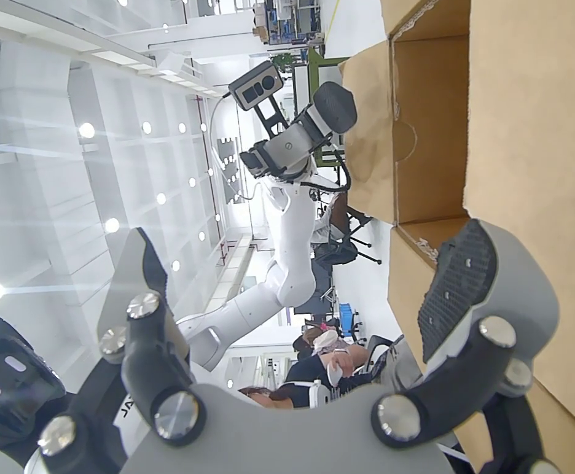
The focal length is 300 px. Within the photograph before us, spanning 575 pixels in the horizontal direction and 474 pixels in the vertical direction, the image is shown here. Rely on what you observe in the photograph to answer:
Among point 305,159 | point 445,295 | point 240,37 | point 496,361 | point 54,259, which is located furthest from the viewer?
point 240,37

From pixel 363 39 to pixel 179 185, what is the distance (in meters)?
4.834

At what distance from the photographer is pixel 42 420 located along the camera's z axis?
492 mm

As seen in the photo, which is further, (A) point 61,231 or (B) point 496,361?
(A) point 61,231

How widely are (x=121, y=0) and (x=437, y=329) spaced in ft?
21.226

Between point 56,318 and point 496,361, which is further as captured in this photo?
point 56,318

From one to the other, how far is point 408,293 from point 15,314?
5.008 m

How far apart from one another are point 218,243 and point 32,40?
4.940 meters

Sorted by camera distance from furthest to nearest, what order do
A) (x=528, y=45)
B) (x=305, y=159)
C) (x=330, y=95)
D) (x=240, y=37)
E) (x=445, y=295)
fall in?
(x=240, y=37) → (x=305, y=159) → (x=330, y=95) → (x=528, y=45) → (x=445, y=295)

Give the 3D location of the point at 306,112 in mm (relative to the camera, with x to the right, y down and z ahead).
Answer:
(21, -148, 338)

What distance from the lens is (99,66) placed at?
14.905 ft

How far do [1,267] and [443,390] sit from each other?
492.6 centimetres

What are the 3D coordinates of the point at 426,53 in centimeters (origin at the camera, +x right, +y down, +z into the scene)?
(17.3, -23.0, 33.5)

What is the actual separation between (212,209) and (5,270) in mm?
4127

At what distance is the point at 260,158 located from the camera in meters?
0.338

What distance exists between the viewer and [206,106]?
7050mm

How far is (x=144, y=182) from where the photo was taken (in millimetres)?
5454

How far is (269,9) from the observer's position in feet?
16.477

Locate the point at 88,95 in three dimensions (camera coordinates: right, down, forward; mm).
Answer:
(-3110, -2189, 4398)

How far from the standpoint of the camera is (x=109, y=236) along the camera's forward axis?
192.75 inches

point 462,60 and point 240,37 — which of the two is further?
point 240,37

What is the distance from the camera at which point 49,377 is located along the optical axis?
523mm

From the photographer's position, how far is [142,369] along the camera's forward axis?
0.070 metres
